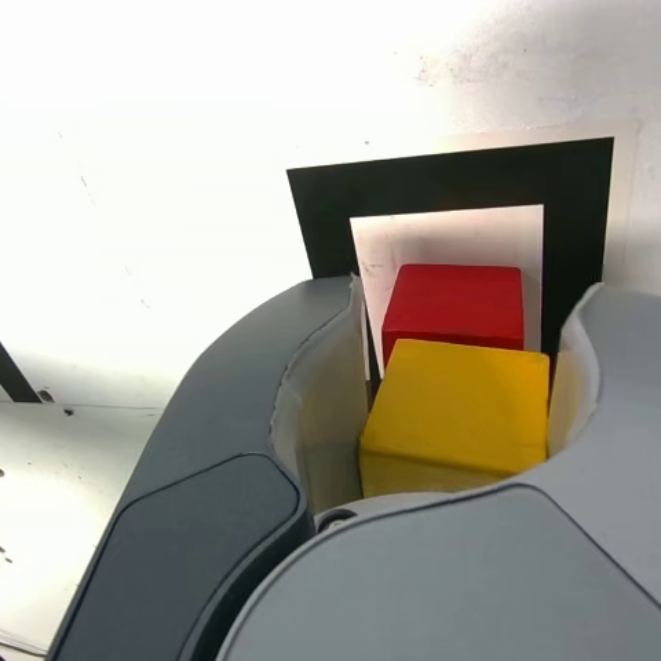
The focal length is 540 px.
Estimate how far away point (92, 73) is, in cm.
16.9
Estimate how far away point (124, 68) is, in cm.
16.6
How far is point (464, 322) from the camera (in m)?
0.153
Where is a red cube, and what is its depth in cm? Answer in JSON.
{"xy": [439, 303], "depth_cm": 16.2}
